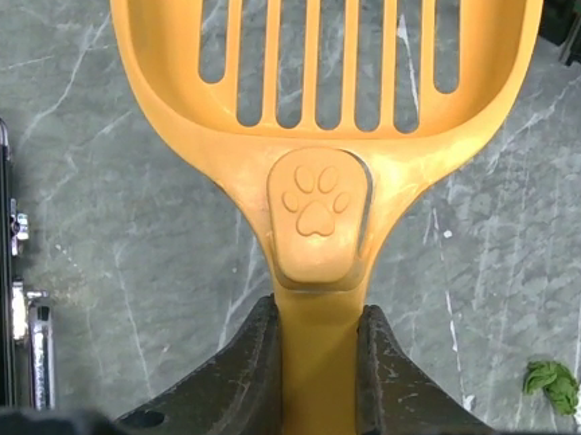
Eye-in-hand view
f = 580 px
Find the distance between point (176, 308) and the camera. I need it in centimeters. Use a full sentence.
The distance between the lens and point (176, 308) is 35.6 cm.
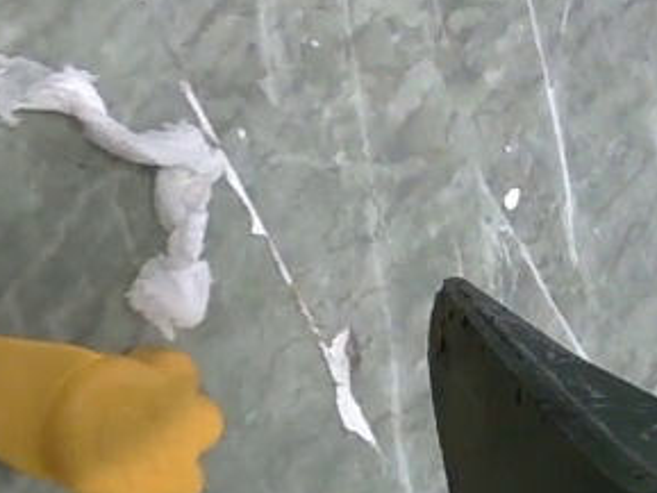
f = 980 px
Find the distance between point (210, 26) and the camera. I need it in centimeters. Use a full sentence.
The distance between the lens and point (210, 26) is 25.1 cm.
